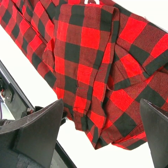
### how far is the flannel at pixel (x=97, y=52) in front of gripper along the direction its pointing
Measured along the approach axis, the fingertips are short of the flannel at pixel (x=97, y=52) by 14.5 centimeters.

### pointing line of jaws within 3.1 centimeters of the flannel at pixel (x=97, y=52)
no

